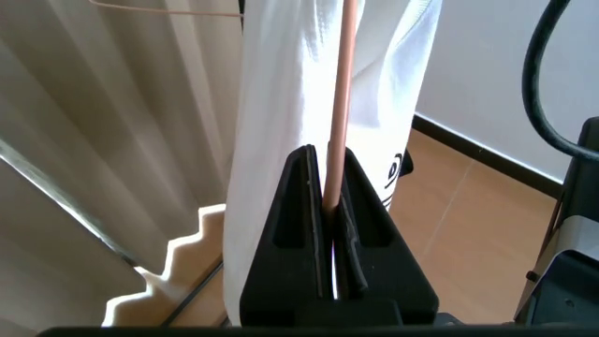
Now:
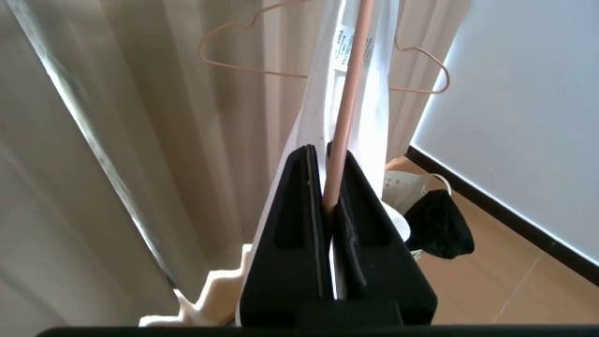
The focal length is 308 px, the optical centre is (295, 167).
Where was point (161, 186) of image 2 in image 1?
[87, 166]
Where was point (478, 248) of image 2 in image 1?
[416, 167]
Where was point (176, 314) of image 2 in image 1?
[144, 289]
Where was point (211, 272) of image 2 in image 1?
[170, 242]
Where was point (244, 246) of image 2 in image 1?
[200, 210]
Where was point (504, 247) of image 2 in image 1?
[441, 162]
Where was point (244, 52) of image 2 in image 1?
[142, 1]
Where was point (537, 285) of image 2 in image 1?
[469, 190]
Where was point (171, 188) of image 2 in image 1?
[100, 166]
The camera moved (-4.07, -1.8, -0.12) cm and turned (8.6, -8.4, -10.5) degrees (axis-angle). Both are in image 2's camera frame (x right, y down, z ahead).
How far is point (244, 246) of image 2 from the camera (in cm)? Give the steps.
In image 1: (200, 210)
Lens distortion: small
Corrected for the turn = (200, 210) rotated by (-8.6, 8.4, 10.5) degrees = (235, 242)
Parallax in x = 235 - 244 = -9 px, too small to triangulate
Depth ≈ 127.0 cm
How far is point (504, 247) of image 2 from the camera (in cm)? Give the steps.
In image 1: (441, 162)
Lens distortion: small
Corrected for the turn = (441, 162) rotated by (-8.6, 8.4, 10.5) degrees = (498, 244)
Parallax in x = 498 - 504 = -6 px, too small to triangulate
Depth ≈ 139.2 cm
